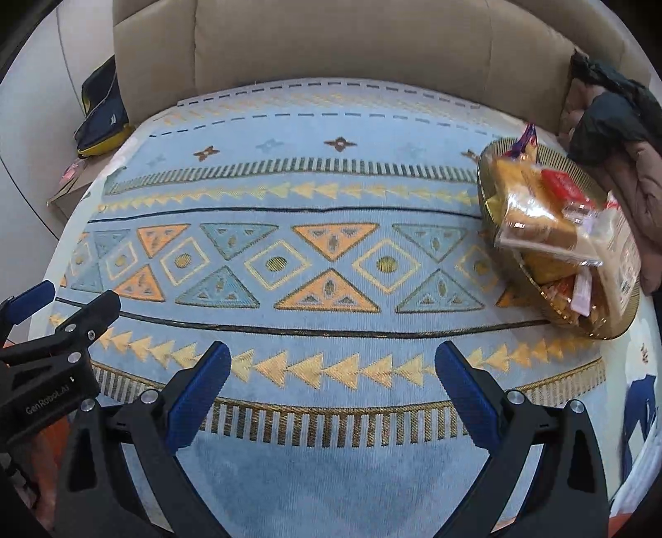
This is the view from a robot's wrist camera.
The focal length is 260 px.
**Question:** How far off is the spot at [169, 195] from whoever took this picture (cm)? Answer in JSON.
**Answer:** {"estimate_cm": 27.3}

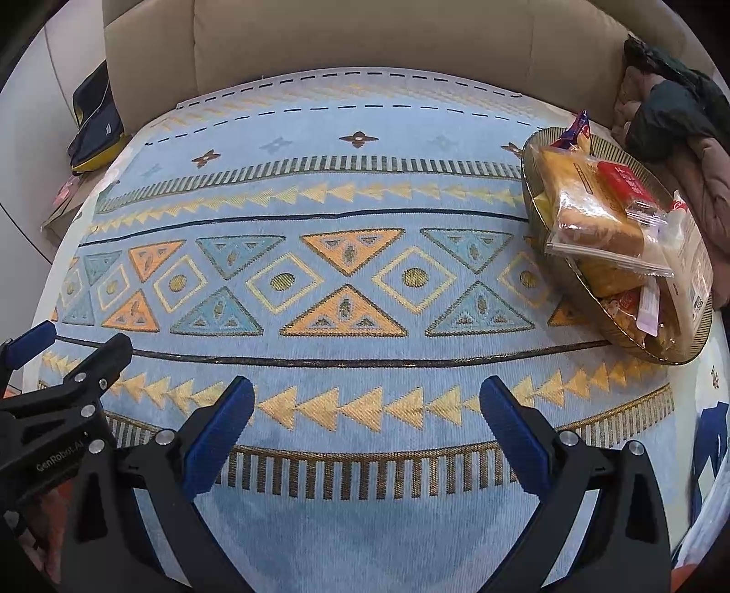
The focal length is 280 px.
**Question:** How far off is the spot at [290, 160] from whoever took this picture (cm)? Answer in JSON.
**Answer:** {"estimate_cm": 27.1}

